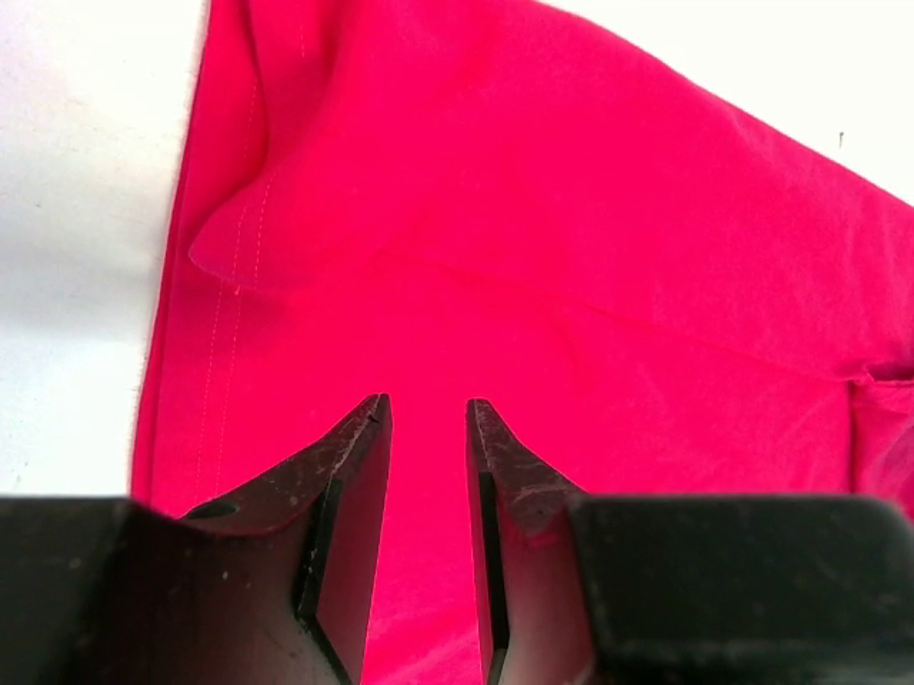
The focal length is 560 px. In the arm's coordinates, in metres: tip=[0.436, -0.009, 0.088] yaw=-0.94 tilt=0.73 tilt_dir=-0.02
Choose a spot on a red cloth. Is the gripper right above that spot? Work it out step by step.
Red cloth: at (446, 203)
Going straight down, the gripper lands at: (345, 342)
Gap right in the image ~ 0.039 m
Gap up in the image ~ 0.048 m
Image right, in the arm's axes = (cos(yaw), sin(yaw)) = (cos(-0.94), sin(-0.94)) = (0.590, -0.808)
Image up, in the arm's axes = (-sin(yaw), cos(yaw)) = (0.808, 0.590)
Move = gap right * image right + gap up * image up = 0.039 * (0.590, -0.808) + 0.048 * (0.808, 0.590) = (0.062, -0.003) m
Target = tip + move = (0.436, -0.009) + (0.062, -0.003) = (0.498, -0.012) m
Distance to move = sqrt(0.062**2 + (-0.003)**2) = 0.062 m
Lined up (within 0.02 m)? 0.062 >= 0.02, so no
